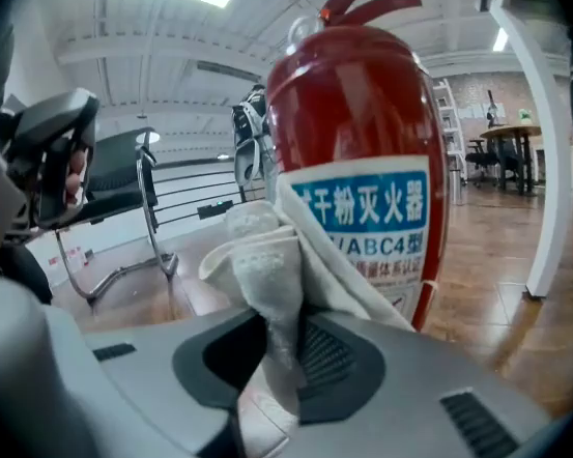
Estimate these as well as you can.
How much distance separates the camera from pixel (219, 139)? 218.1 in
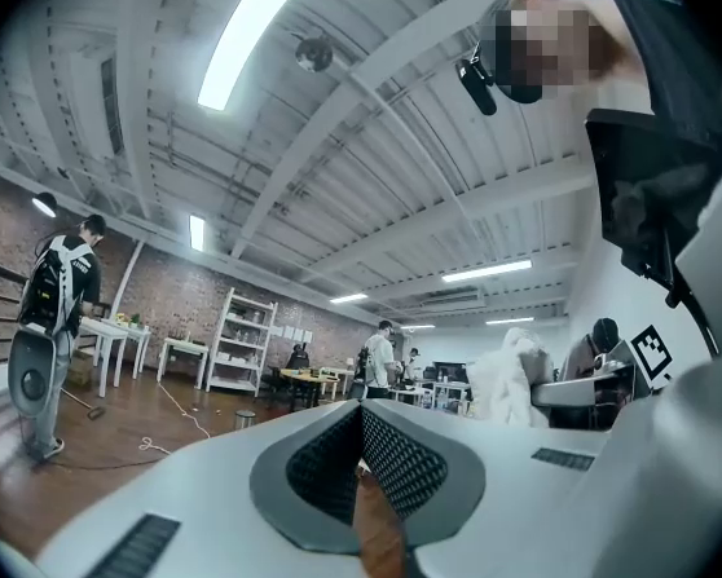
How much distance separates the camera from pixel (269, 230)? 129.4 in
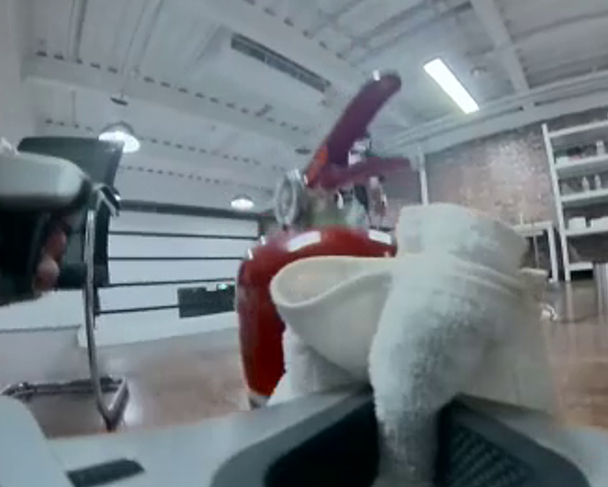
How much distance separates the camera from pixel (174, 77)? 145.7 in
